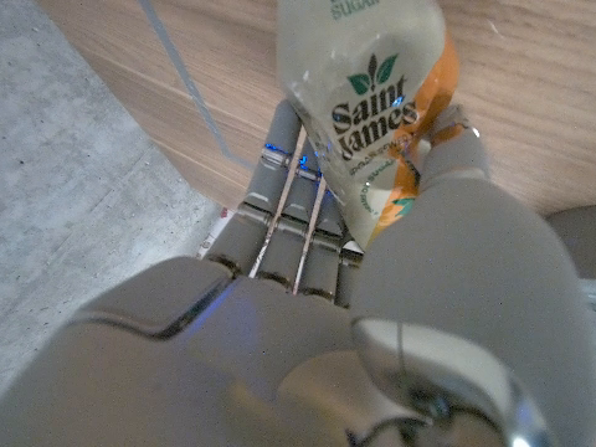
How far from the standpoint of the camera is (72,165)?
0.475 m

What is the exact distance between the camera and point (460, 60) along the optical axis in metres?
0.138

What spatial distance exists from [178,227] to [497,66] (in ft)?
2.315

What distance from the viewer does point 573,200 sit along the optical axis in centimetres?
15.6

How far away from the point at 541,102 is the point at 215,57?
0.802 ft

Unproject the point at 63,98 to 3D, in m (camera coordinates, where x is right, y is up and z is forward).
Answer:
(-0.322, 0.160, 0.432)

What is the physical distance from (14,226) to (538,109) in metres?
0.615

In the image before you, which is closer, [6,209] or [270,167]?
[270,167]

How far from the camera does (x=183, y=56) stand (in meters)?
0.284

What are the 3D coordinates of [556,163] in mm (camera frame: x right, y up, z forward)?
(151, 33, 145)

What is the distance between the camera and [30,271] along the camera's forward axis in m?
0.487

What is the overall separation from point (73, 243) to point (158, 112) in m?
0.274

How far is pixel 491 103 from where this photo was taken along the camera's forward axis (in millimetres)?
144

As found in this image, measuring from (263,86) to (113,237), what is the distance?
1.595 ft

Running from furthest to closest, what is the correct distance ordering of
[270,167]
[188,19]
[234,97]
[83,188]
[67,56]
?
[83,188], [67,56], [234,97], [188,19], [270,167]

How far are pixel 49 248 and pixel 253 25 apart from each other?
49.9 cm

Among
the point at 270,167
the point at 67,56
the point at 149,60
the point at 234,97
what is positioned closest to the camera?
the point at 270,167

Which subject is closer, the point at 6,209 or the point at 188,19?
the point at 188,19

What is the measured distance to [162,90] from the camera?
1.211 feet

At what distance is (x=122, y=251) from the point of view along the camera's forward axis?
0.610 metres

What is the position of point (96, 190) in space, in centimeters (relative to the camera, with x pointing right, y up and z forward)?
(-34.1, 5.1, 51.9)

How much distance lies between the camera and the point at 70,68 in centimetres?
42.5
